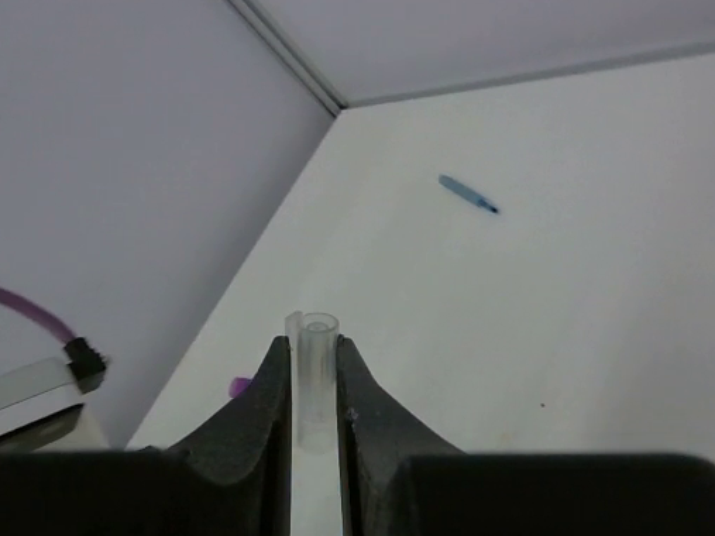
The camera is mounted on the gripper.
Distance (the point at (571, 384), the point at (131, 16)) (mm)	723
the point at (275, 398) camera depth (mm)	100
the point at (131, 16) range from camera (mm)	746
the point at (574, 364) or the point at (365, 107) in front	point at (574, 364)
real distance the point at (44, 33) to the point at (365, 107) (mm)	458
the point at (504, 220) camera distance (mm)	550
